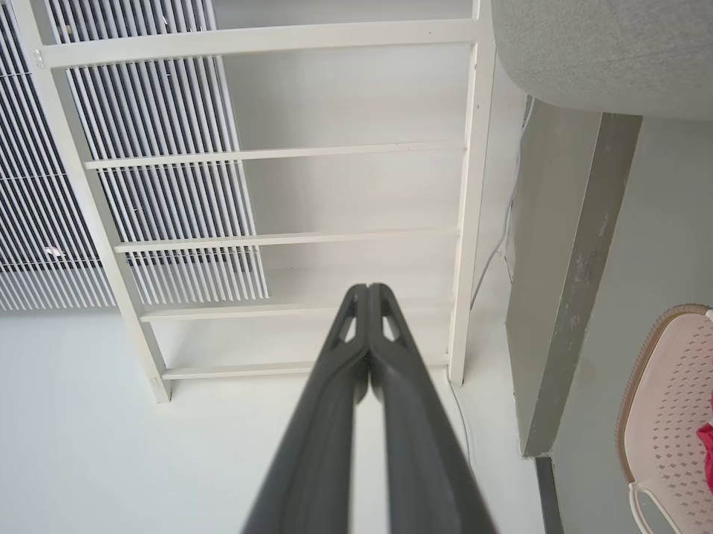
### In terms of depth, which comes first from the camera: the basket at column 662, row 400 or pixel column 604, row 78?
Pixel column 604, row 78.

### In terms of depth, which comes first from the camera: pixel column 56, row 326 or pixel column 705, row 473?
Pixel column 705, row 473.

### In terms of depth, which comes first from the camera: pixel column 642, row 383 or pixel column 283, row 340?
Pixel column 642, row 383.

